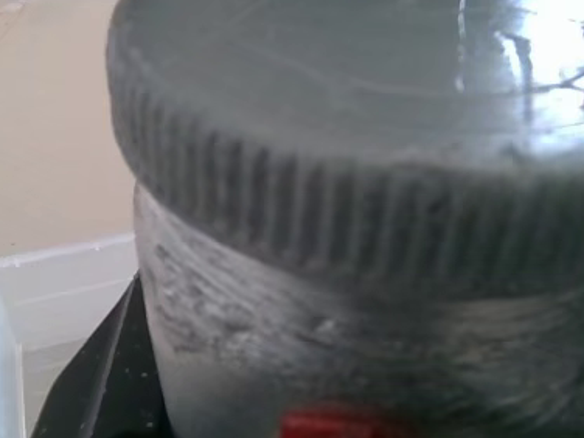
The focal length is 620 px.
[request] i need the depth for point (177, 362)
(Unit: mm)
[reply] ~59 mm
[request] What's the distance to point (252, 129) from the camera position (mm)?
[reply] ~50 mm
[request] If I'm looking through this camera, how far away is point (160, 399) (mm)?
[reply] ~63 mm
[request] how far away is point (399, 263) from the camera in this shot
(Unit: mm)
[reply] ~52 mm
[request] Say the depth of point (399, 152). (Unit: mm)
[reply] ~47 mm
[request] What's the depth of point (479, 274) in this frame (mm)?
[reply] ~52 mm
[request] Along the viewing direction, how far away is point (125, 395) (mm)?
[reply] ~62 mm
